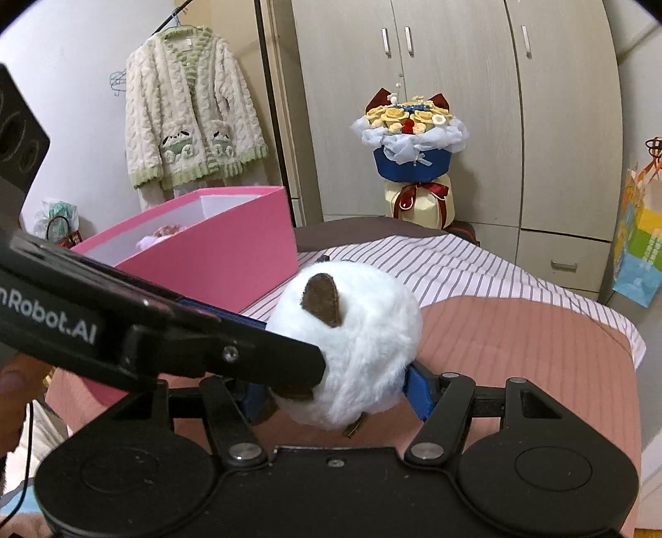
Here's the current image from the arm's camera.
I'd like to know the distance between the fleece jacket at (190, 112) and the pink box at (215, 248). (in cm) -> About 95.6 cm
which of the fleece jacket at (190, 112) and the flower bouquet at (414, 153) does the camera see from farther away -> The fleece jacket
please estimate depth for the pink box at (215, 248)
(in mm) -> About 281 mm
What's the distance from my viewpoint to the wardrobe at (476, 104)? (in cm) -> About 70.5 cm
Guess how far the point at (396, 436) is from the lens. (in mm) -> About 179 mm
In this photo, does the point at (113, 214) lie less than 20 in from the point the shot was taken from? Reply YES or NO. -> NO
